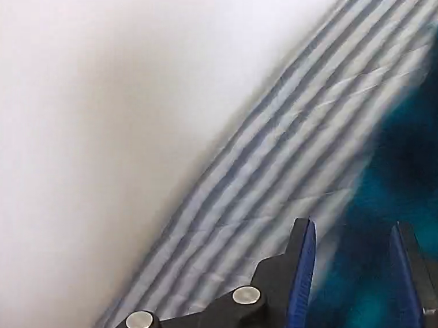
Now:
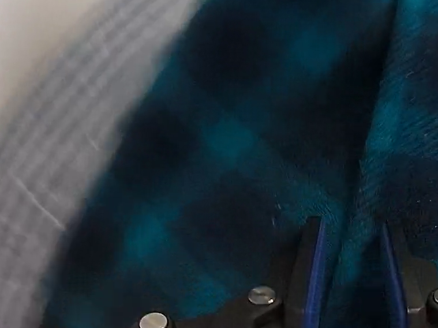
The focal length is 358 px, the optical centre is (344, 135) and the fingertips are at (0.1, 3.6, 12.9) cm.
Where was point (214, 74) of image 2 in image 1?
[406, 179]
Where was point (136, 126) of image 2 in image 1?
[350, 230]
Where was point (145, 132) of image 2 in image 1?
[360, 235]
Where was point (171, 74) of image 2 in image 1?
[369, 184]
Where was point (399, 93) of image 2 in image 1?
out of view
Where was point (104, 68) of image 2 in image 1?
[283, 170]
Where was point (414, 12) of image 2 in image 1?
out of view
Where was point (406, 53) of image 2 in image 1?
out of view
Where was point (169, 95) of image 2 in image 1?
[372, 201]
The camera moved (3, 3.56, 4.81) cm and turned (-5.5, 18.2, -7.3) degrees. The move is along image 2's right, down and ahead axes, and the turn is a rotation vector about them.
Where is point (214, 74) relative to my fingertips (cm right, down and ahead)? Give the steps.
Same point in image 1: (406, 179)
Lens distortion: too large to triangulate
Estimated depth ≈ 16.8 cm
Right of the camera ≈ -6.4 cm
Down from the camera ≈ -3.1 cm
From the fingertips = (right, down, depth) − fingertips = (-6.4, -3.1, 16.8) − (0.1, 3.6, 12.9) = (-6.5, -6.7, 3.9) cm
If I closed now, would that point be between the fingertips? no
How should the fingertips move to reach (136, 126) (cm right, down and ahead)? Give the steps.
Same point in image 1: (350, 230)
Lens distortion: too large to triangulate
Estimated depth ≈ 16.3 cm
Right of the camera ≈ -10.8 cm
Down from the camera ≈ -0.5 cm
From the fingertips = (right, down, depth) − fingertips = (-10.8, -0.5, 16.3) − (0.1, 3.6, 12.9) = (-10.9, -4.1, 3.4) cm
If I closed now, would that point be between the fingertips? no
